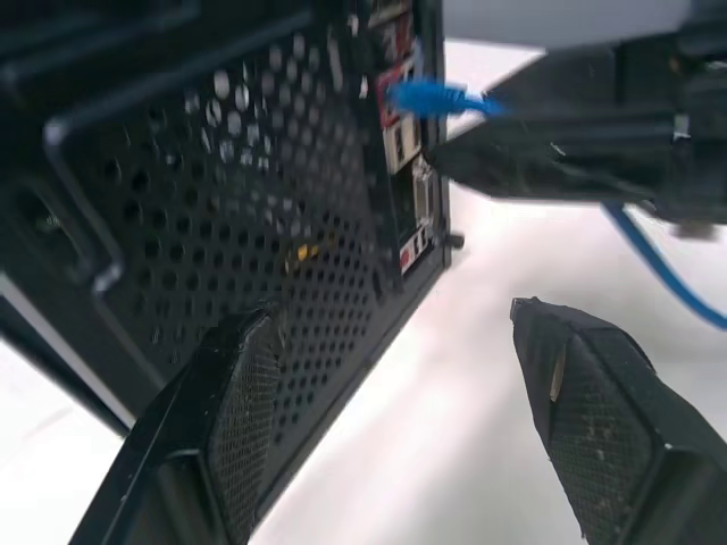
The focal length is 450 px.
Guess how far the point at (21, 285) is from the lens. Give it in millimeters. 94 mm.
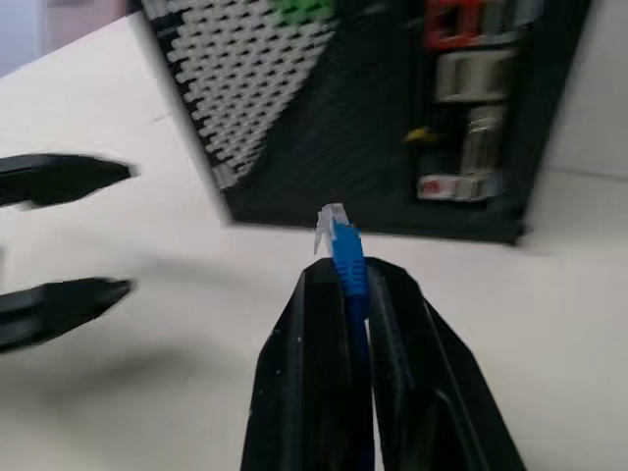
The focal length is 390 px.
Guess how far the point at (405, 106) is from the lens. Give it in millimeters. 180 mm.
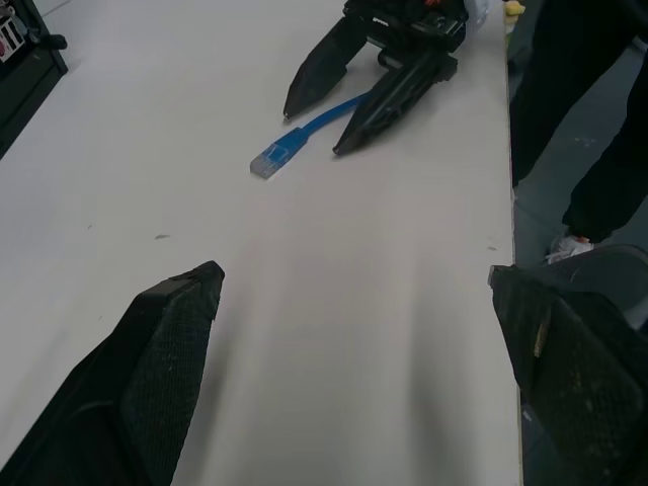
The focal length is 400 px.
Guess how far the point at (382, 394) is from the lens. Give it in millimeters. 148 mm.
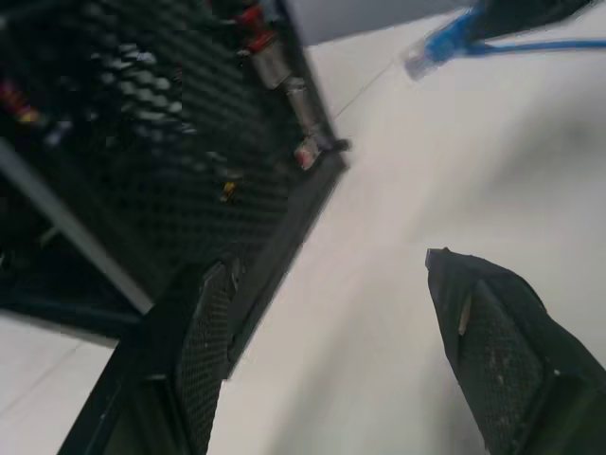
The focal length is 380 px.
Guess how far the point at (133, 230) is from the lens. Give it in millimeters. 143 mm.
